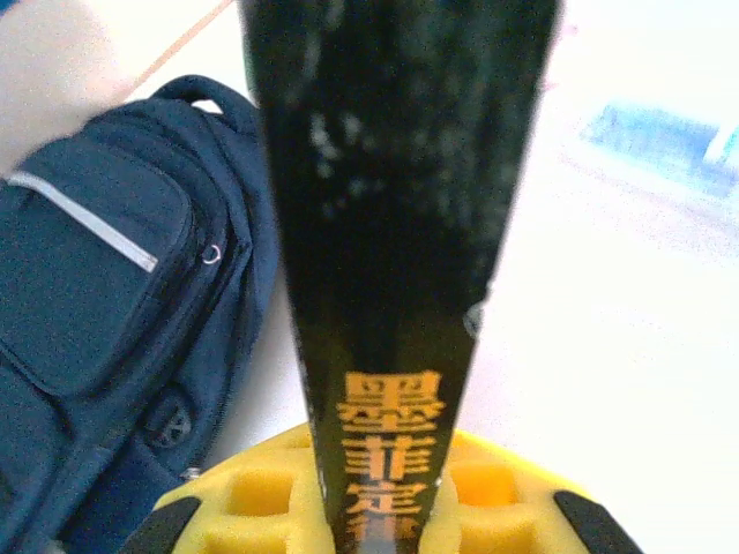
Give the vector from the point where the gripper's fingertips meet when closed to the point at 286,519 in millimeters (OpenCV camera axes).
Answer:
(-13, -2, -34)

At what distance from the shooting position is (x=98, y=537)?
0.264 m

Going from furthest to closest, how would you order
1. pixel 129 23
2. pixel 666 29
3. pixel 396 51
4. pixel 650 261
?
pixel 129 23
pixel 666 29
pixel 650 261
pixel 396 51

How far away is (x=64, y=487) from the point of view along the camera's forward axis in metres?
0.261

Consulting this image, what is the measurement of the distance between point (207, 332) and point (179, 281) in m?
0.038

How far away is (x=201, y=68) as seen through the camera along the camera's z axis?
522 mm

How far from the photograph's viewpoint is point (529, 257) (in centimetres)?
31.6

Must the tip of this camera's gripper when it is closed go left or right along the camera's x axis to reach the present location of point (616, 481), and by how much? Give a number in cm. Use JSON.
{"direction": "right", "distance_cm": 13.3}

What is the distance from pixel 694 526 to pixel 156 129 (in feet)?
1.400

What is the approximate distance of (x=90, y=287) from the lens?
0.307 m

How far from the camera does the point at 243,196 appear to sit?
311 mm

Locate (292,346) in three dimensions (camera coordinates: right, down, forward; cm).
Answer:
(-5.8, 5.3, 33.9)

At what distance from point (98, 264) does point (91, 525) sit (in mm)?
163

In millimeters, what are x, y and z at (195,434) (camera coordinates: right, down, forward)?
(-106, 96, 274)

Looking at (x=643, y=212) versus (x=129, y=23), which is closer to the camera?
(x=643, y=212)

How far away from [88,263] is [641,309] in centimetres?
36.9

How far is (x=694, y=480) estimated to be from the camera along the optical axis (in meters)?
0.237

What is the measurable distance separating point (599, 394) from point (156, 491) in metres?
0.269

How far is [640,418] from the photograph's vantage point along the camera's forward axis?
0.256m

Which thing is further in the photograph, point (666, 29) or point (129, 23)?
point (129, 23)

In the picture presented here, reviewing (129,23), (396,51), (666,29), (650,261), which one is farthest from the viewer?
(129,23)

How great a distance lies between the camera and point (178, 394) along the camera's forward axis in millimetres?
285

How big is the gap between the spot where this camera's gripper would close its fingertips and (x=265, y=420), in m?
0.247

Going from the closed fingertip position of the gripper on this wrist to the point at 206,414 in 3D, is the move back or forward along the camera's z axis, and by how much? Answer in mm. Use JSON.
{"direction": "forward", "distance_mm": 183}

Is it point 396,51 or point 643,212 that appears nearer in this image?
point 396,51

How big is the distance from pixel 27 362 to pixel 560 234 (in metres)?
0.377

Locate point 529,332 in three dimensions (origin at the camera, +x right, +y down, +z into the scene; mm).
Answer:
(103, 37, 294)
